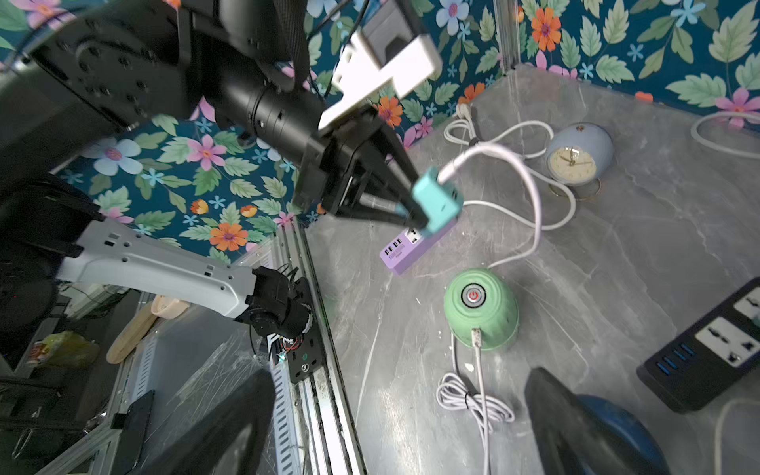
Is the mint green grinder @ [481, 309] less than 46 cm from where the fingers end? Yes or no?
Yes
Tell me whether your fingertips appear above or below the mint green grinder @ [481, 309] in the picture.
Below
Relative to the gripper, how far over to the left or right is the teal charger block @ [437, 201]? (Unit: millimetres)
Right: 34 mm
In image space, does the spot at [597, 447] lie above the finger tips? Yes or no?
No
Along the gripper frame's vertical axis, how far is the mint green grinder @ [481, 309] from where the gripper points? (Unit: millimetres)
Down: 122 mm
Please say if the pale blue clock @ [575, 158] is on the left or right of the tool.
Right
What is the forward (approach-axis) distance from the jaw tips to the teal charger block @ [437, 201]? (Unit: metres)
Roughly 0.135 m
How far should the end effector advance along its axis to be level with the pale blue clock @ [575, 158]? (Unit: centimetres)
Roughly 34.3 cm
